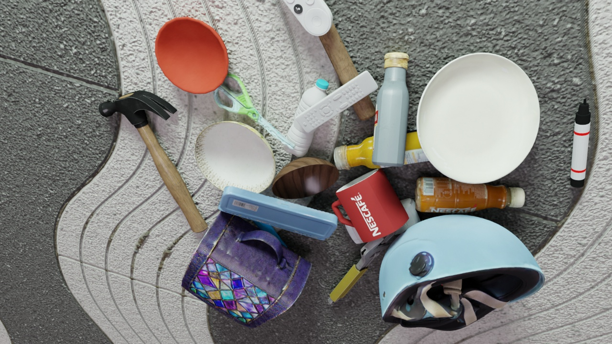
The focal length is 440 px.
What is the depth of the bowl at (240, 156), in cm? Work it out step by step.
Endpoints: (194, 156), (274, 156)
Actual span ≈ 13.8 cm
Span in the image = 274 - 194 = 80 px
Depth = focal length · actual span / span in the image = 440 · 13.8 / 80 = 75.9 cm
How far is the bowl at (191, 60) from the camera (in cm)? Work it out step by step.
Endpoints: (191, 18), (192, 93)
Actual span ≈ 12.0 cm
Span in the image = √((192 - 191)² + (93 - 18)²) = 75 px
Depth = focal length · actual span / span in the image = 440 · 12.0 / 75 = 70.4 cm
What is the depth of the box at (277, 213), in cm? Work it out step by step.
Endpoints: (221, 198), (335, 229)
Actual span ≈ 21.3 cm
Span in the image = √((335 - 221)² + (229 - 198)²) = 118 px
Depth = focal length · actual span / span in the image = 440 · 21.3 / 118 = 79.4 cm
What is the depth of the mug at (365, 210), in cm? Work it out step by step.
Endpoints: (353, 180), (384, 236)
Actual span ≈ 11.0 cm
Span in the image = √((384 - 353)² + (236 - 180)²) = 64 px
Depth = focal length · actual span / span in the image = 440 · 11.0 / 64 = 75.6 cm
